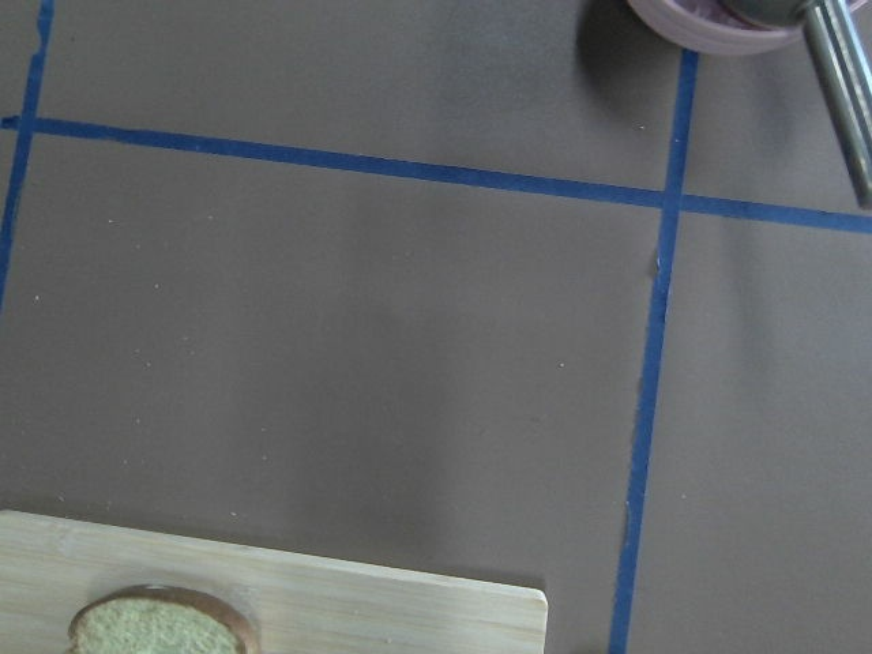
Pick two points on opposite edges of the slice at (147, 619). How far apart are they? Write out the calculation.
Real size ≈ 9.3 cm
Endpoints: (74, 619), (245, 619)
Size in pixels = 245 − 74 = 171 px
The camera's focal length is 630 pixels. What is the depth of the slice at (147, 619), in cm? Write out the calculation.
Distance = focal length × real size / size in pixels = 630 × 9.3 / 171 = 34.3 cm
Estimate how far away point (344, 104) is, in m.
0.387
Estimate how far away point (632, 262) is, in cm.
37.3
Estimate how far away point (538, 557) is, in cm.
36.8
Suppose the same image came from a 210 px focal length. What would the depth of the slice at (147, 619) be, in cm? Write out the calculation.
Distance = focal length × real size / size in pixels = 210 × 9.3 / 171 = 11.4 cm
